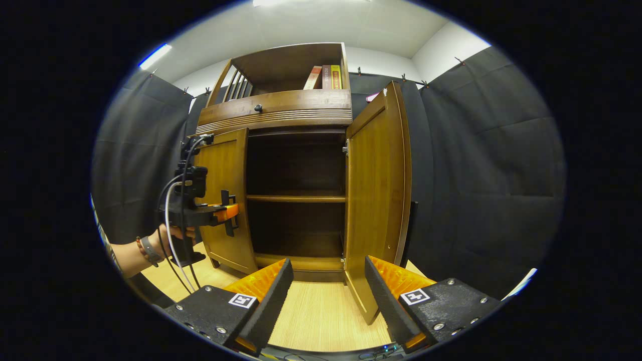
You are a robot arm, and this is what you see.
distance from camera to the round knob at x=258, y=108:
16.4 inches
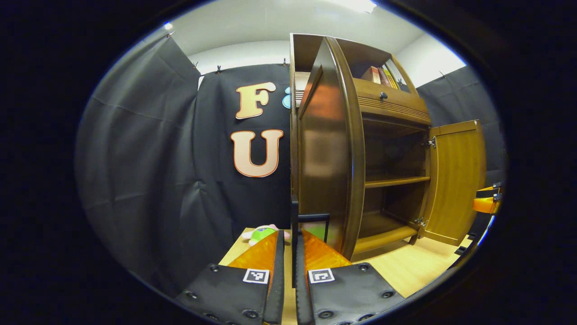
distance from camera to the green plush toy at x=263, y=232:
22.4 inches
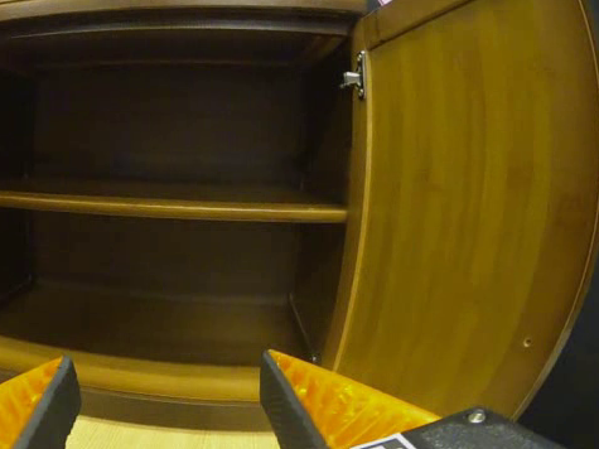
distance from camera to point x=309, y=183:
28.5 inches
